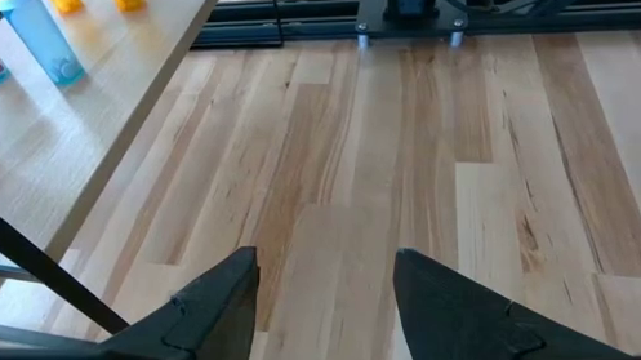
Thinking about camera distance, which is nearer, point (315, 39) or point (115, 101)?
point (115, 101)

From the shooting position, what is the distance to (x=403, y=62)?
0.487m

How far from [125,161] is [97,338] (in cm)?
19.3

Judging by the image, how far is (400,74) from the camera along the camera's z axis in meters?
0.473

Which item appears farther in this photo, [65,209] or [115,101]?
[115,101]

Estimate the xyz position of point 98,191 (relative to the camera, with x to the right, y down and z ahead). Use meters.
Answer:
(-0.119, 0.006, 0.216)

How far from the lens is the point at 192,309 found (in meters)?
0.069

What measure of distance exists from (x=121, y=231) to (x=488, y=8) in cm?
45.9

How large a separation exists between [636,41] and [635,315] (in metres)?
0.320

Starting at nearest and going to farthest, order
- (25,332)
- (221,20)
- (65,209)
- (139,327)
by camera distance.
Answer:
(139,327) → (65,209) → (25,332) → (221,20)

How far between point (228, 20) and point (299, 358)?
1.510ft

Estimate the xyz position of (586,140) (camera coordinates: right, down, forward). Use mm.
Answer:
(233, -35, 380)

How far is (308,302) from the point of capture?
30.8 centimetres

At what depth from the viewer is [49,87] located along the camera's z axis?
0.900ft

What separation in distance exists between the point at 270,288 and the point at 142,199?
0.548ft

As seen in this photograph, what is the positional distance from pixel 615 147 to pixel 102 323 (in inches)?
16.37

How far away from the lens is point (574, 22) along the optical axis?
47.8 centimetres

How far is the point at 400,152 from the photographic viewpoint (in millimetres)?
396

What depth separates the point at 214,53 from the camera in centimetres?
55.1

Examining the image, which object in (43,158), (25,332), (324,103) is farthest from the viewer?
(324,103)

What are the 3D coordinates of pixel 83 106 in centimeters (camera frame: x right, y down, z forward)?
(-14.9, -4.6, 25.3)

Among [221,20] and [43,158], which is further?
[221,20]

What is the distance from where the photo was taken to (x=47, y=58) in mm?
259
